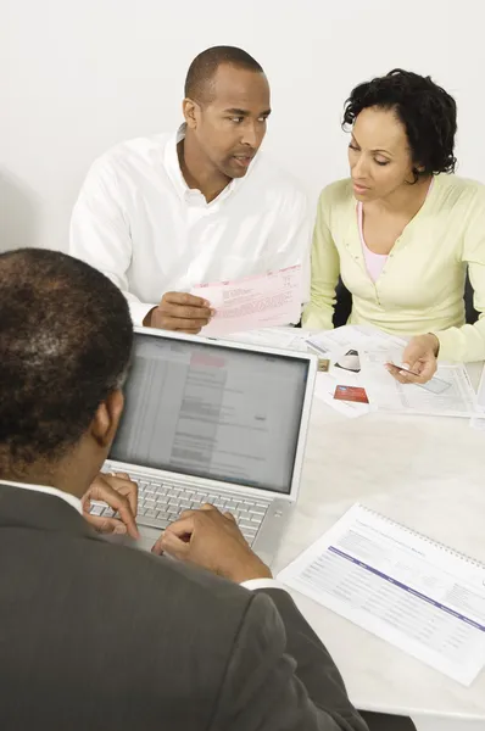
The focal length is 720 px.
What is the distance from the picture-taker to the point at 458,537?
1.15m

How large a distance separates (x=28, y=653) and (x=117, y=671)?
2.8 inches

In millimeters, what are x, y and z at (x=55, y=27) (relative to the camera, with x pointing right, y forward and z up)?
(-725, 2771, 1310)

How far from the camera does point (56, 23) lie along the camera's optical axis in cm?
277

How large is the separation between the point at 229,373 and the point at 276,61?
1945mm

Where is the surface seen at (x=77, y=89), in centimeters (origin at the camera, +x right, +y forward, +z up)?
(-66, 287, 111)

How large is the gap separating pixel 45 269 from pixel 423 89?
1.53 metres

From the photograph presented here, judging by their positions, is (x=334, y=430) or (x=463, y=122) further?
(x=463, y=122)

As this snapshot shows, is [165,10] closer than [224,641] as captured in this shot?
No

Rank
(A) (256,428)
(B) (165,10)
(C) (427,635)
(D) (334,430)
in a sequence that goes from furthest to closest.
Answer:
(B) (165,10)
(D) (334,430)
(A) (256,428)
(C) (427,635)

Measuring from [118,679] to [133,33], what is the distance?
105 inches

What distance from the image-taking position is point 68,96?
2879 millimetres

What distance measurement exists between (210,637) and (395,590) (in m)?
0.50

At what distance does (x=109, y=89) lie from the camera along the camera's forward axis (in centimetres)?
285

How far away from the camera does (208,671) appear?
584 millimetres

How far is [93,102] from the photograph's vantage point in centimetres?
288

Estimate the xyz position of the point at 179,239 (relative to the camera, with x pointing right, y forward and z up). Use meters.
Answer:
(-0.18, 2.04, 0.36)

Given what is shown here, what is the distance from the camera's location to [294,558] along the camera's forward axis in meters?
1.09

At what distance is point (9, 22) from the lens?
109 inches

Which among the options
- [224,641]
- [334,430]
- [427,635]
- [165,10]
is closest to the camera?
[224,641]

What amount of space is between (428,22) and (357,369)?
166 centimetres

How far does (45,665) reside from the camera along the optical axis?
57cm

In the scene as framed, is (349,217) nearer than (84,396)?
No
